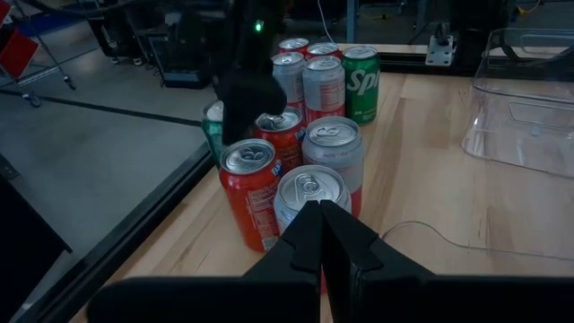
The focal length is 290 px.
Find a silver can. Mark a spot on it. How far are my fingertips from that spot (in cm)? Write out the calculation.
Where the fingertips would meet: pixel (315, 214), depth ~ 11.0 cm
Silver can: pixel (311, 183), depth ~ 24.4 cm
Ahead = object depth - fingertip depth = 24.4 - 11.0 = 13.4 cm
Right of the fingertips ~ 0.9 cm
Down from the fingertips ~ -0.3 cm
Straight-line distance = sqrt(ahead**2 + right**2 + down**2) = sqrt(13.4**2 + 0.9**2 + (-0.3)**2) = 13.4 cm
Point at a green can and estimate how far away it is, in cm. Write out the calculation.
Position in the image: (361, 66)
Edge pixels: (360, 46), (364, 123)
Apparent span = sqrt((364 - 360)**2 + (123 - 46)**2) = 77 px
Actual span ~ 12.7 cm
Depth = focal length * actual span / apparent span = 290 * 12.7 / 77 = 47.8 cm
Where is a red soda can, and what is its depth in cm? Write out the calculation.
Position in the image: (324, 73)
Edge pixels: (304, 90), (345, 87)
Apparent span = sqrt((345 - 304)**2 + (90 - 87)**2) = 41 px
Actual span ~ 6.4 cm
Depth = focal length * actual span / apparent span = 290 * 6.4 / 41 = 45.3 cm
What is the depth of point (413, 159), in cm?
43.1
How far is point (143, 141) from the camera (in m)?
2.240
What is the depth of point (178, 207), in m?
0.415
